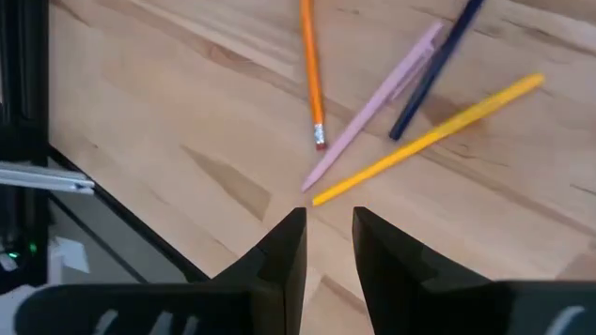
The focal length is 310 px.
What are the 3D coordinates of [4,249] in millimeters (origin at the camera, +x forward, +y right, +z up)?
(512, -488, -136)

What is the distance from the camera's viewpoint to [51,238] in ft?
1.658

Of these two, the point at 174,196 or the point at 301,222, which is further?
the point at 174,196

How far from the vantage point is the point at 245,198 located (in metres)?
0.273

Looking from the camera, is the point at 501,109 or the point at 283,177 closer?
the point at 501,109

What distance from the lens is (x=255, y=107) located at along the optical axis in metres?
0.247

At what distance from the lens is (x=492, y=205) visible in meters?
0.180

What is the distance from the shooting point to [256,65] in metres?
0.237

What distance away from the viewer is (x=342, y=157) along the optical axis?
22.0 cm

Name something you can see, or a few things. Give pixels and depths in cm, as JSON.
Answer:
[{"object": "yellow pencil", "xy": [431, 139], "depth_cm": 18.6}, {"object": "pale pink pen", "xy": [375, 104], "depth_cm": 19.8}]

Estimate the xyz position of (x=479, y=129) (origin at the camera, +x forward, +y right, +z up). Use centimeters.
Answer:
(17.4, 10.6, 2.2)

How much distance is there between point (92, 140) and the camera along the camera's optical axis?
1.228 ft

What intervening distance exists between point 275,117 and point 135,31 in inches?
6.91

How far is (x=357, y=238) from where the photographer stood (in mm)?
97

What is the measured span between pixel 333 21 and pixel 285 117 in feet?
0.249

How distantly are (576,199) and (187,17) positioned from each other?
0.302 metres

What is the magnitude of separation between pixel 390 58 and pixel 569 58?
0.292 ft

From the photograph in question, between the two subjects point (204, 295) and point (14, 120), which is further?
point (14, 120)
